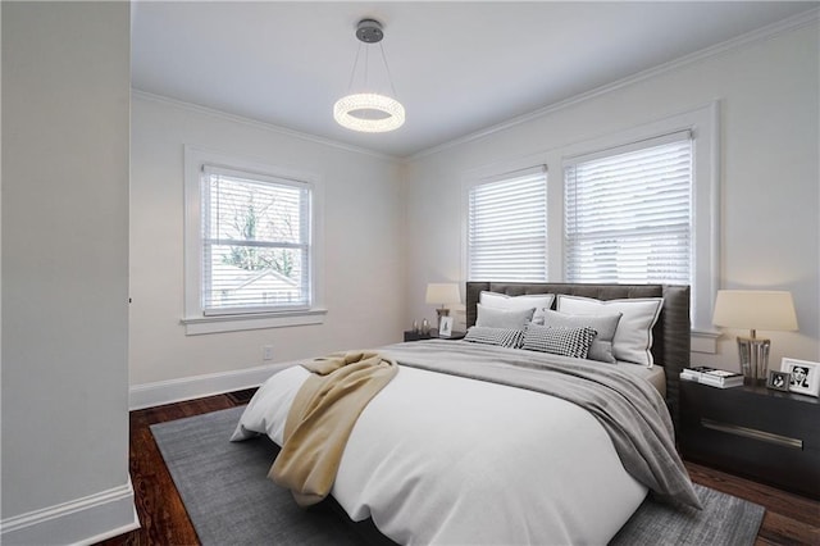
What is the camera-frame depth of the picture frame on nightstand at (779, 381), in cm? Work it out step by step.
Edges: (768, 381), (790, 381)
True size across the view ≈ 12.8 cm
Apparent size = 790 - 768 = 22 px
Focal length ≈ 400 px
Distance from the camera = focal length × true size / apparent size = 400 × 12.8 / 22 = 232.7 cm
